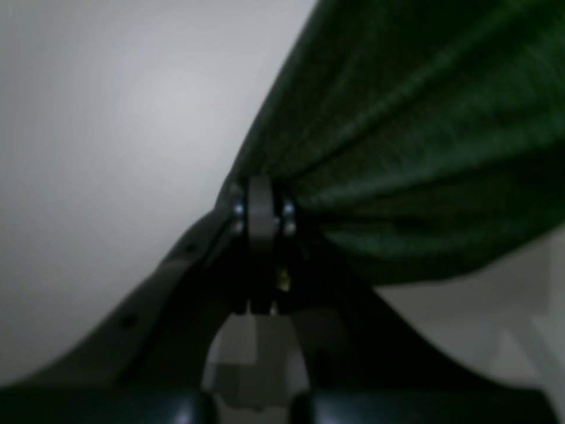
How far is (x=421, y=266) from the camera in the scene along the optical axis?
0.126 meters

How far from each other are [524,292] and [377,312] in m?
0.097

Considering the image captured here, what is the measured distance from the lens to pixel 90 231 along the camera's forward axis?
0.130 meters

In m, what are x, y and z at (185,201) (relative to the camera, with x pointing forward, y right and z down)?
(0.127, -0.040, -0.004)

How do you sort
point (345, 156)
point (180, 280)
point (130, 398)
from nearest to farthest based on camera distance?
point (130, 398)
point (180, 280)
point (345, 156)

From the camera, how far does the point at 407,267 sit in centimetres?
12.6

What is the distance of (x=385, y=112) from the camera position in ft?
0.398

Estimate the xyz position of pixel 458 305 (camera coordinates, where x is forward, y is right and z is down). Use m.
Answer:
(0.131, 0.069, 0.037)

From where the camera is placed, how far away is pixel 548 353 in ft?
0.426

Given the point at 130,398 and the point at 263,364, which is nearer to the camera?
the point at 130,398

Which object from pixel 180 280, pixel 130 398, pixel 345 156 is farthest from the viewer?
pixel 345 156

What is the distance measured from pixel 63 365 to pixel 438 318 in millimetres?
130

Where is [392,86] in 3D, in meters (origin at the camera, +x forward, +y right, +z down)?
(0.121, 0.040, -0.046)

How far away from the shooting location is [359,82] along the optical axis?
0.119 m

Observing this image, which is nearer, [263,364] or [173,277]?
[173,277]

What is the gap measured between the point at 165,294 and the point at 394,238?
8.9 cm

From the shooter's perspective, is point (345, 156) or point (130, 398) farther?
point (345, 156)

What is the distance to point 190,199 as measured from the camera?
127 mm

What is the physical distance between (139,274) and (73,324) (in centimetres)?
4.1

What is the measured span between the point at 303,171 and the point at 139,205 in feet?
0.225

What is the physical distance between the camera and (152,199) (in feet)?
0.418

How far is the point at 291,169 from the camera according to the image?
121 millimetres

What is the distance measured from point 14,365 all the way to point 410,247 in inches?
7.28
